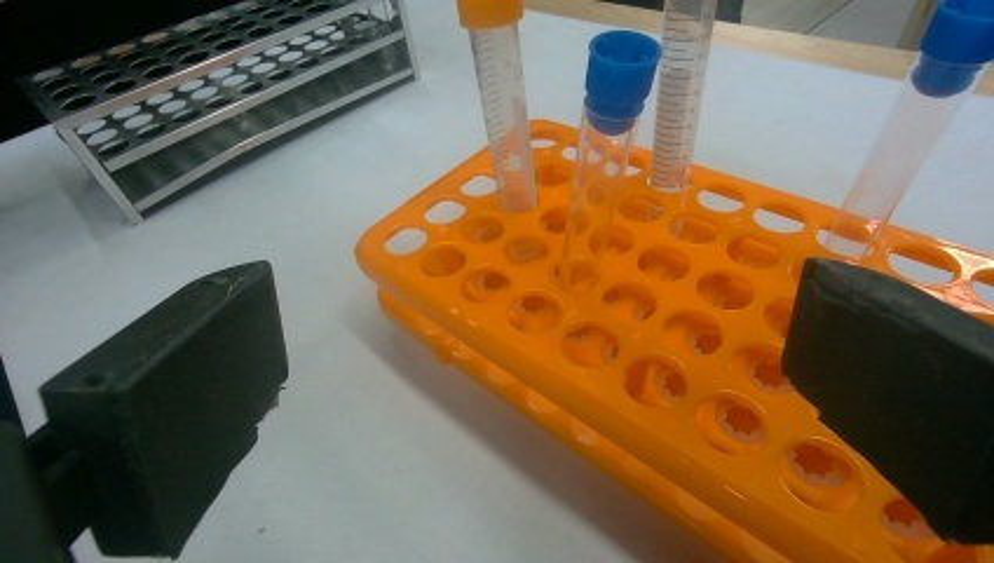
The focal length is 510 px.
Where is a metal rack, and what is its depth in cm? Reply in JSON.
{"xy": [125, 125], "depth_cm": 32.6}
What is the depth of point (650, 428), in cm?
13.7
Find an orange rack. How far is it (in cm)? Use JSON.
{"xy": [634, 362], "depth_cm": 15.3}
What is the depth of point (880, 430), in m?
0.070
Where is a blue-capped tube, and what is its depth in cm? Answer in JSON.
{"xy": [627, 52], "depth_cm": 11.7}
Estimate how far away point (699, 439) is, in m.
0.133
